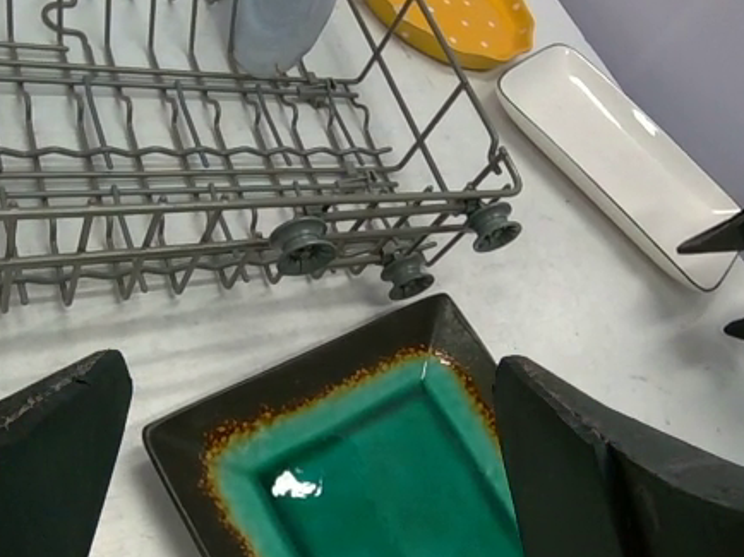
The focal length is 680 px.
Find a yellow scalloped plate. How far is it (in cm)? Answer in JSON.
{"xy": [484, 17], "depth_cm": 64.8}
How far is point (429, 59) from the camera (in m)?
0.59
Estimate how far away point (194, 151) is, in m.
0.42
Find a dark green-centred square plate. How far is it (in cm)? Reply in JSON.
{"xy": [338, 489], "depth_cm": 34.1}
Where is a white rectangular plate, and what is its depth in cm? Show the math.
Location: (568, 107)
Edges: (521, 62), (729, 266)
Span in the image = √((729 - 521)² + (266 - 62)²) = 291 px
Actual span ≈ 25.6 cm
Depth = focal length · actual span / span in the image = 680 · 25.6 / 291 = 59.8 cm
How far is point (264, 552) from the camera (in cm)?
30.7
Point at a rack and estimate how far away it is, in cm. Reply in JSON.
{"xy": [33, 120], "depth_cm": 38.6}
